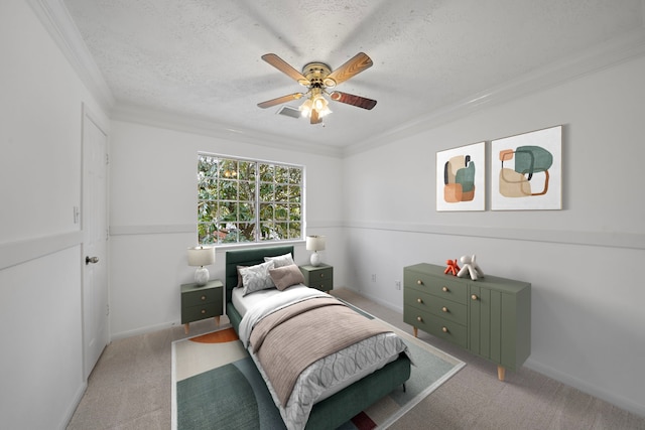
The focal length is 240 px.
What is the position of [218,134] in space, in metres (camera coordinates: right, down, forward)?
(-1.50, -1.16, 3.38)

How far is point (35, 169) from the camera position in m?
1.37

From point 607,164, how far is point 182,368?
4.09 metres

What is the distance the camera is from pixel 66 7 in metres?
1.47

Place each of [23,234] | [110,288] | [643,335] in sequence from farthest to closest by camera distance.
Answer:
[110,288]
[643,335]
[23,234]

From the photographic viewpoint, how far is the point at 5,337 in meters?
1.11

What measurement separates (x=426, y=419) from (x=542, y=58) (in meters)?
3.03

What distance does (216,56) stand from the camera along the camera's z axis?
1945mm

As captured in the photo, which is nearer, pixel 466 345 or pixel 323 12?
pixel 323 12

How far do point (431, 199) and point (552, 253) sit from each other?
1299 millimetres

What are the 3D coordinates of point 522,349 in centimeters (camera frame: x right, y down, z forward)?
(177, 120, 209)

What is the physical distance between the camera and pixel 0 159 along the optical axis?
1101 millimetres

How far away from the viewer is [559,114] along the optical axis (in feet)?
6.88

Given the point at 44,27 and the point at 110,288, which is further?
the point at 110,288

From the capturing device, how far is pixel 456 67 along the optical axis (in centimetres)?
211

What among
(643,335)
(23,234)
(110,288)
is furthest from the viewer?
(110,288)

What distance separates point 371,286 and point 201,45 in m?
3.81

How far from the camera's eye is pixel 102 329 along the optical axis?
2492 millimetres

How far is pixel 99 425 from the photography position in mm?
1645

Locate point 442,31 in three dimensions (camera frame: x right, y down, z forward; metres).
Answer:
(0.86, -1.31, 1.68)

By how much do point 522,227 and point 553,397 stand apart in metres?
1.43

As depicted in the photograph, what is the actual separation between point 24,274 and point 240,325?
1623 millimetres
